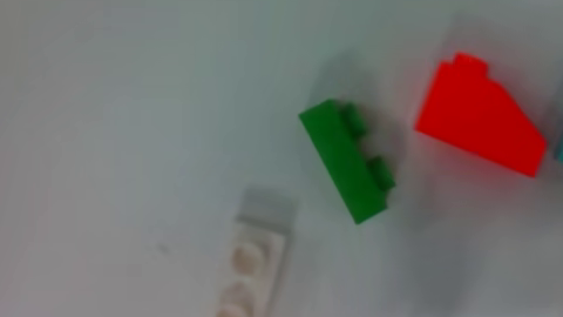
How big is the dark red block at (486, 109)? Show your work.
Physical span ≈ 2.9 cm
Endpoints: (431, 87), (537, 130)
Span in pixels = √((537 − 431)² + (130 − 87)²) = 114 px
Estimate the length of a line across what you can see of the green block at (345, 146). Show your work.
Physical span ≈ 3.1 cm
Endpoints: (322, 104), (380, 211)
Span in pixels = √((380 − 322)² + (211 − 104)²) = 122 px
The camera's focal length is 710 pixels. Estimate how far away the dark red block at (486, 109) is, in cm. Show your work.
Depth = focal length × physical span / span in pixels = 710 × 2.9 / 114 = 18.1 cm
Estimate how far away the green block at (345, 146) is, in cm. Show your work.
Depth = focal length × physical span / span in pixels = 710 × 3.1 / 122 = 18.0 cm
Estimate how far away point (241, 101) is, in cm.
19.9
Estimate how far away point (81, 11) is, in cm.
20.2
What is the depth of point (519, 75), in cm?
19.5
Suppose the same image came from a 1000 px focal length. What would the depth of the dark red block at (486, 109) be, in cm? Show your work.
Depth = focal length × physical span / span in pixels = 1000 × 2.9 / 114 = 25.4 cm
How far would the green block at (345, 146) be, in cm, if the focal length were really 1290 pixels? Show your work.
Depth = focal length × physical span / span in pixels = 1290 × 3.1 / 122 = 32.8 cm
